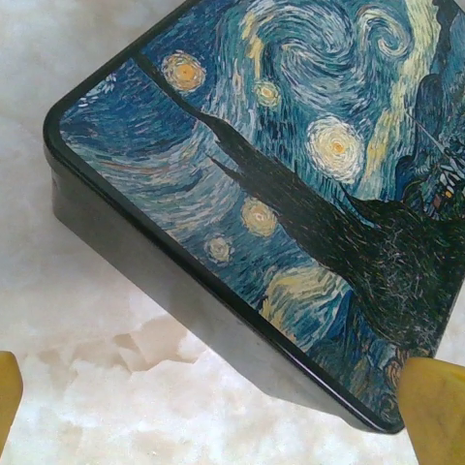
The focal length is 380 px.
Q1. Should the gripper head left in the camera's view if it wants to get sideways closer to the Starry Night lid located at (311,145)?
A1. No

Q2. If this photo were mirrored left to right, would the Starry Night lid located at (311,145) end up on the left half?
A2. Yes

